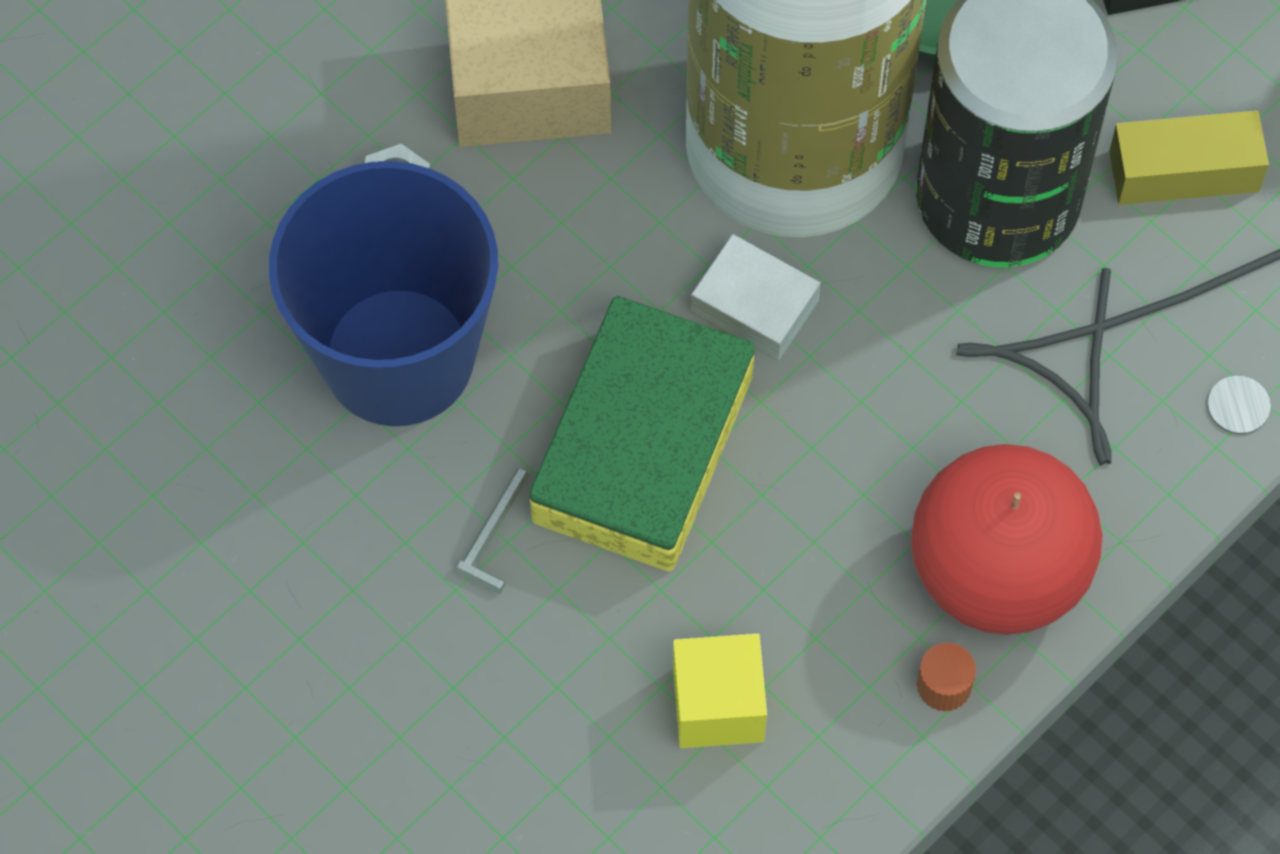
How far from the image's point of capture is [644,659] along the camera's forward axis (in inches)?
51.74

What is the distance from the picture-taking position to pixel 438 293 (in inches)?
53.71

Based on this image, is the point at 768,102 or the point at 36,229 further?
the point at 36,229

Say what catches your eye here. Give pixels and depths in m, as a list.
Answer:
- box [528,69]: 1.366 m
- hex key [488,534]: 1.329 m

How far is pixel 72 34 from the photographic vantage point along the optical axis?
142.2 centimetres

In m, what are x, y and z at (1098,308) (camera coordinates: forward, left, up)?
(1.368, -0.179, 0.046)

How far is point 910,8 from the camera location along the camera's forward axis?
4.117 ft

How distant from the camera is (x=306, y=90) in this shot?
141.1 centimetres

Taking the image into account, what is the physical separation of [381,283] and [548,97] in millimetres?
98

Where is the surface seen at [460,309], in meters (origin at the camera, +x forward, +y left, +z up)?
(1.357, 0.070, 0.046)

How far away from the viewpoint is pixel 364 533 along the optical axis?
1.335 m

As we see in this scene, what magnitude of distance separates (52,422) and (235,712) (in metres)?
0.141

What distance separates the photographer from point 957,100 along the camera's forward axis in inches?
50.24

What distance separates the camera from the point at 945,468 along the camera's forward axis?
4.245ft

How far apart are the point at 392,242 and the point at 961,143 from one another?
0.222 m

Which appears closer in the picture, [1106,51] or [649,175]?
[1106,51]

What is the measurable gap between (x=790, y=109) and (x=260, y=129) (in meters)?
0.238

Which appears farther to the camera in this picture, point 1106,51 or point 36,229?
point 36,229
